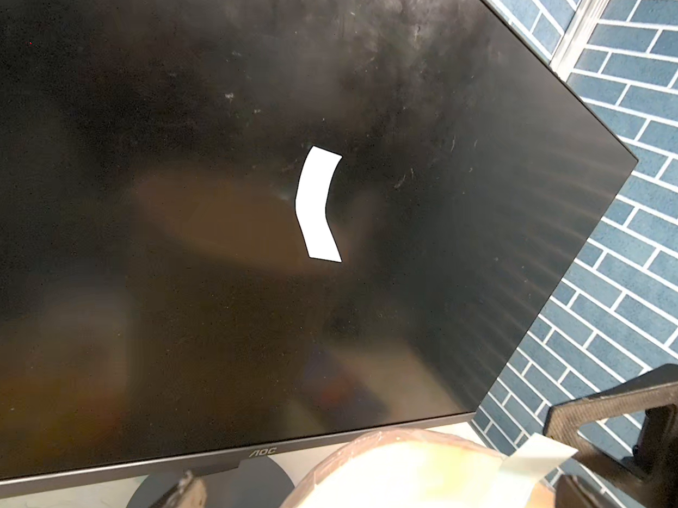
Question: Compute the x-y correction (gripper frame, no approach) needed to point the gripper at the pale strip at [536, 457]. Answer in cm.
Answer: 6.3 cm to the right; 3.9 cm down.

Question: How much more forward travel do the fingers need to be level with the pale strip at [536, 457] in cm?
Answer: 3.7 cm.

